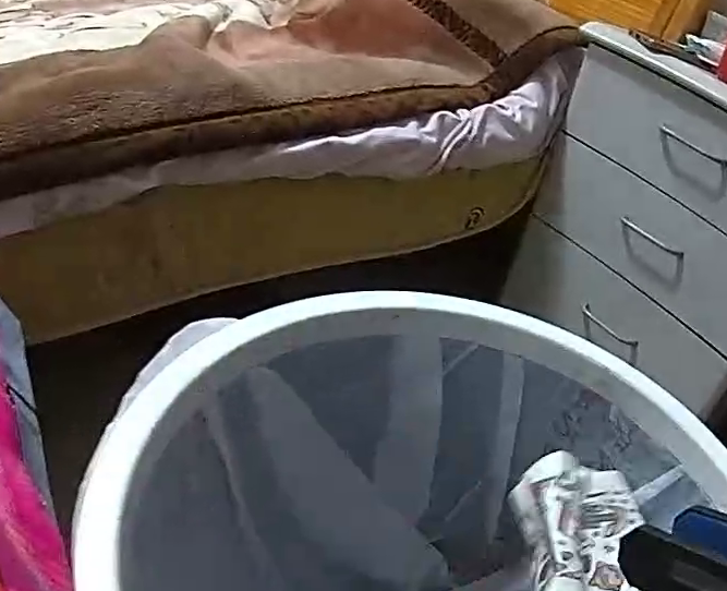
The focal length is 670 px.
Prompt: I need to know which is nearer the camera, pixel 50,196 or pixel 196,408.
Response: pixel 196,408

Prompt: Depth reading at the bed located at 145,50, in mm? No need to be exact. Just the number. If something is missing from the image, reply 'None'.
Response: 663

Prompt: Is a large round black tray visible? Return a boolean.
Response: false

